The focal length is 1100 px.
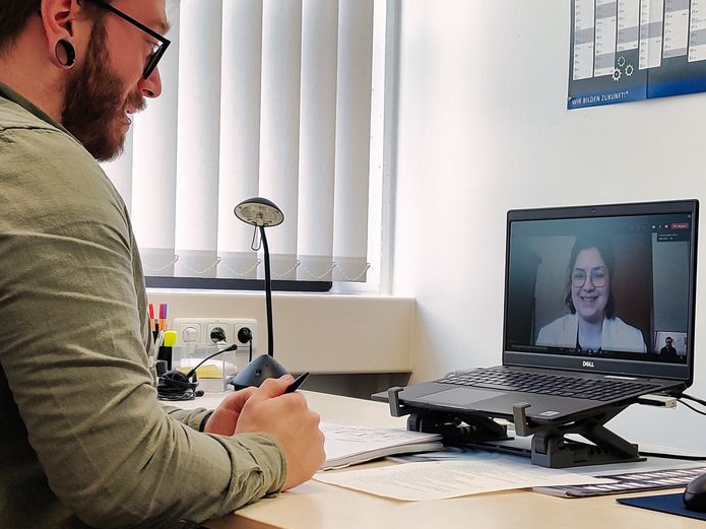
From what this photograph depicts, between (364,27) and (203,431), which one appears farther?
(364,27)

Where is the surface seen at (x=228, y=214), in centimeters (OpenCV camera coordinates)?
(-31, -13, 279)

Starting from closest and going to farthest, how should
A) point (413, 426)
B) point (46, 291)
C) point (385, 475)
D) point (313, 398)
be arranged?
point (46, 291) < point (385, 475) < point (413, 426) < point (313, 398)

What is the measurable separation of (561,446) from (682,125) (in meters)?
1.14

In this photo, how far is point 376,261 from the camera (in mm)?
3101

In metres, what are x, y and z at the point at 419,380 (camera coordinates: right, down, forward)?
(0.18, 0.31, 2.96)

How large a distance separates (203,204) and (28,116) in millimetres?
1662

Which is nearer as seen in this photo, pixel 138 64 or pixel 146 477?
pixel 146 477

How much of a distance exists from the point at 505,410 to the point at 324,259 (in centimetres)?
156

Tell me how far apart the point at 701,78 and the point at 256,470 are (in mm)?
1514

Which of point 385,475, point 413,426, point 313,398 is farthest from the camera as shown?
point 313,398

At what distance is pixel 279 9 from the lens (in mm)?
2882

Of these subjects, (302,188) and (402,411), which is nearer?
(402,411)

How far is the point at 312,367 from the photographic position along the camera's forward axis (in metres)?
2.81

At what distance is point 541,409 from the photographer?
1.35 metres

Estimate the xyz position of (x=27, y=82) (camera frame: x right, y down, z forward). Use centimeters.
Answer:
(-35, -20, 122)

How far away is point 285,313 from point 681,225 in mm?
1451

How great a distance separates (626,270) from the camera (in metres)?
1.49

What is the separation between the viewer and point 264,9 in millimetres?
2875

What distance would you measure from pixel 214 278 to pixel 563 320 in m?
1.38

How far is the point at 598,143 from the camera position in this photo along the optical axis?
8.13ft

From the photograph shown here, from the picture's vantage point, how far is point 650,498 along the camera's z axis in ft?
3.77

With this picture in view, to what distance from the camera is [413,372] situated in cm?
301
